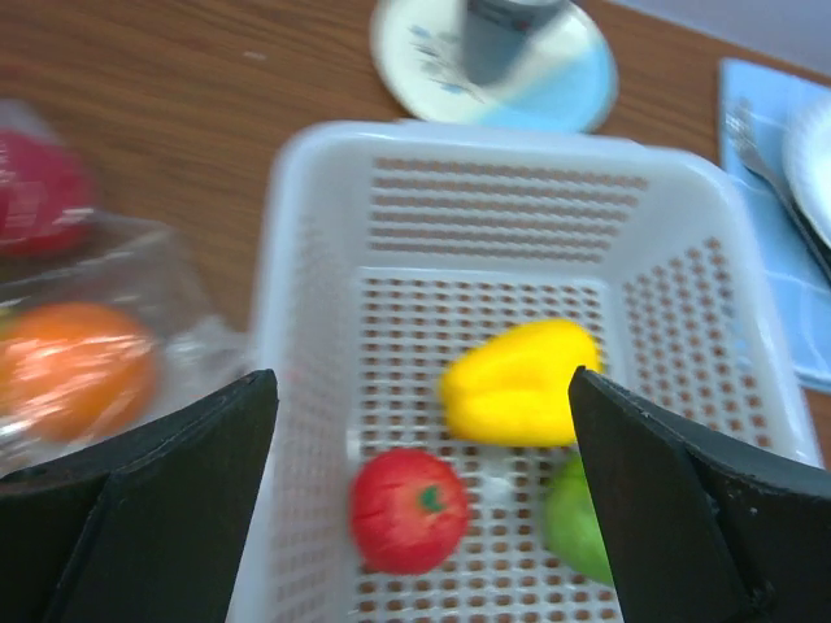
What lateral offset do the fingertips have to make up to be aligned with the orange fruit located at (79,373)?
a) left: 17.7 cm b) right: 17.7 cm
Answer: a
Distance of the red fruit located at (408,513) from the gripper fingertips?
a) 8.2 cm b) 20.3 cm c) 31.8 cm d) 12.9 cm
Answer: d
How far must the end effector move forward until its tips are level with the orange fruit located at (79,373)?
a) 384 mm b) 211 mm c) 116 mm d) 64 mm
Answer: d
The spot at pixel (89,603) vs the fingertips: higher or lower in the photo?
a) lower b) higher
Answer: a
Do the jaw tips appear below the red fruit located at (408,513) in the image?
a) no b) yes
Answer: a
